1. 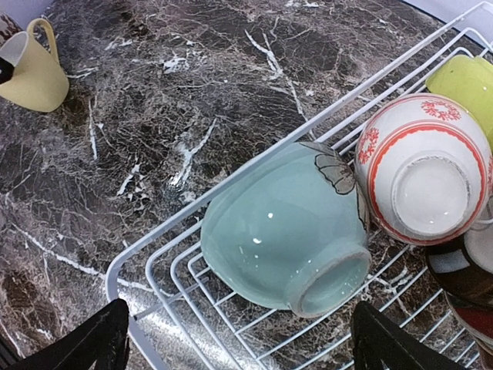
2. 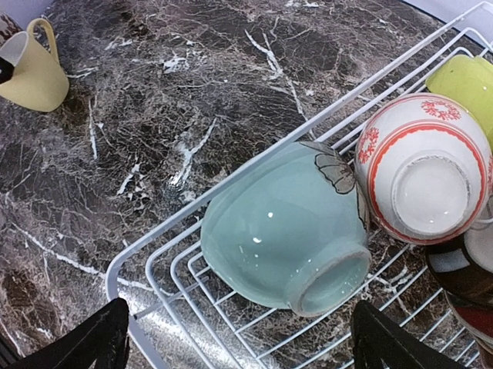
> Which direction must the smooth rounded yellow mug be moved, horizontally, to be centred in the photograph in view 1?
right
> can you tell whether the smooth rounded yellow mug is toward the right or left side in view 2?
left
